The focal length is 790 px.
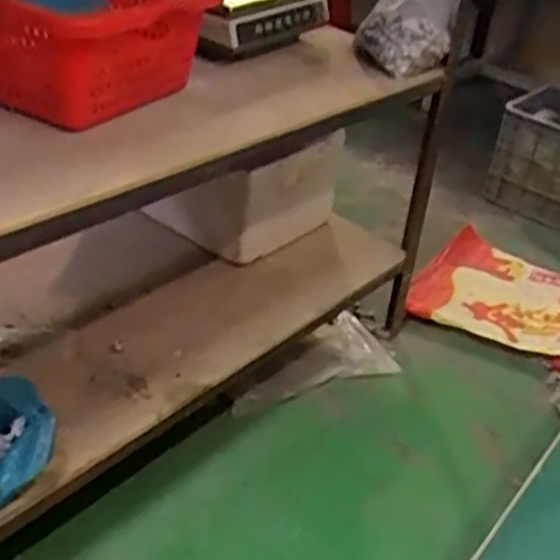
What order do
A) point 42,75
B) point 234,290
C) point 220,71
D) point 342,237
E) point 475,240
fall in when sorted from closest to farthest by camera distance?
point 42,75 < point 220,71 < point 234,290 < point 342,237 < point 475,240

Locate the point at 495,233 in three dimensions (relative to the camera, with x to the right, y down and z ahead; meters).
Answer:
(0.581, -0.125, 2.113)

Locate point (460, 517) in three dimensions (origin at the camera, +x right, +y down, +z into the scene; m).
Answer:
(0.302, 0.398, 1.312)

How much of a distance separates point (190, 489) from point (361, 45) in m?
0.85

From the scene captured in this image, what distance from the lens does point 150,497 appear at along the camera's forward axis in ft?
4.08

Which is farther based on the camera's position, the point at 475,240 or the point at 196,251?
the point at 475,240

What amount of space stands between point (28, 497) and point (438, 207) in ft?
5.17

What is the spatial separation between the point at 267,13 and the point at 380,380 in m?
0.74

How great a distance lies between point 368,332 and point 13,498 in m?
0.90

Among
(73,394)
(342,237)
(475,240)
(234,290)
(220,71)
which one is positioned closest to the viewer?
(73,394)

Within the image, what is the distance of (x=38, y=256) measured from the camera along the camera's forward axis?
4.749ft

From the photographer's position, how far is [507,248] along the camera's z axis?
2031 mm

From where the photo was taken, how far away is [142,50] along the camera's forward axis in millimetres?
1217

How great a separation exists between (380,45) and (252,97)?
0.946ft

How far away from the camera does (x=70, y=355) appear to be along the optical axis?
1.25 m

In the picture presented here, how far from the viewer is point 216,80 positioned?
129.8 centimetres

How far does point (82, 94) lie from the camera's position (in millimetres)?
1005

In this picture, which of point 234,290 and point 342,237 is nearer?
point 234,290

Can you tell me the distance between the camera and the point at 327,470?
1346 mm

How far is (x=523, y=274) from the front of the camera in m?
1.93

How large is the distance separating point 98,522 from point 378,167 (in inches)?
65.57

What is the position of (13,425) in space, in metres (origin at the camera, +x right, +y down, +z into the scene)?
(-0.340, 0.186, 1.025)

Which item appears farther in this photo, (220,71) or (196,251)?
(196,251)
